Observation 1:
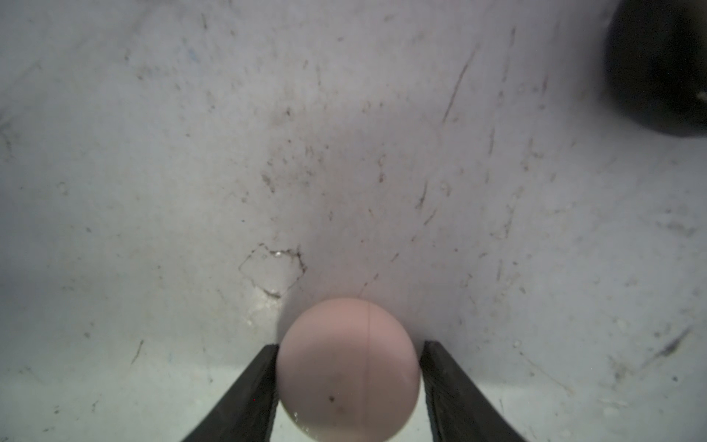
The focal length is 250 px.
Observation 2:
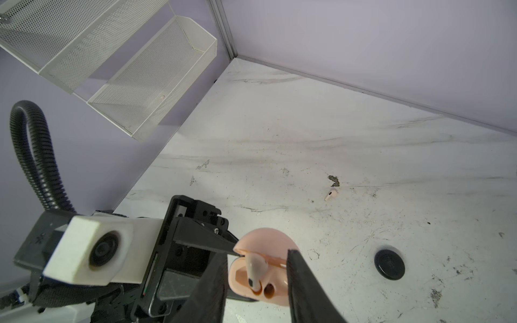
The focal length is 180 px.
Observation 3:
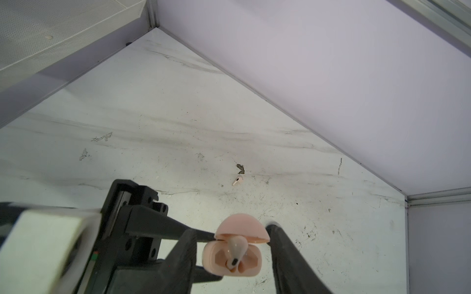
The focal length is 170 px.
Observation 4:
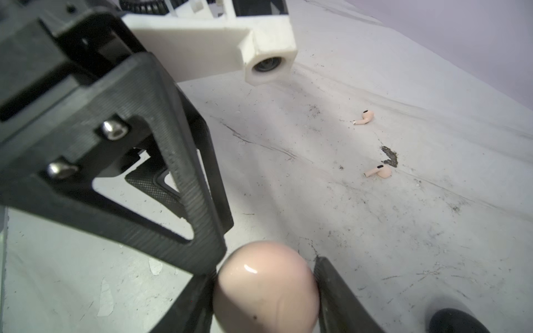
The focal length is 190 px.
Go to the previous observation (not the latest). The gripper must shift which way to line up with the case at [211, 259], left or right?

left

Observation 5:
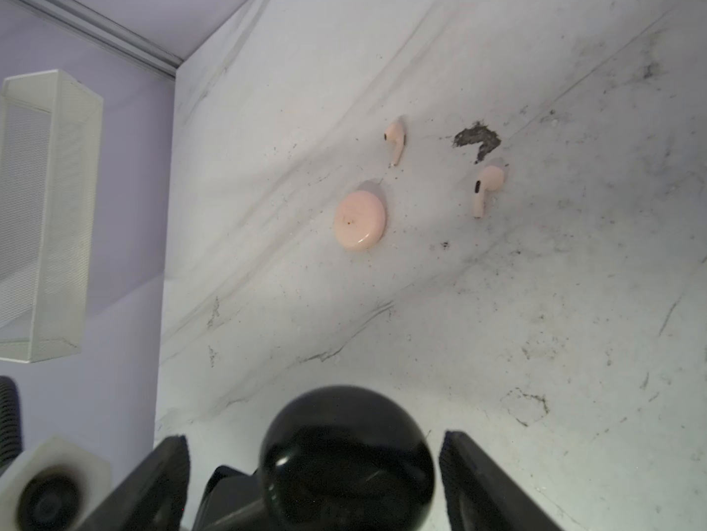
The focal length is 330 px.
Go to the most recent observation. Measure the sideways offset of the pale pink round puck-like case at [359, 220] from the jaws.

39 millimetres to the right

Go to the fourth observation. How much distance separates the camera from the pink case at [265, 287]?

about 74 millimetres

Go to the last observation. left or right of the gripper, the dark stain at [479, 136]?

right

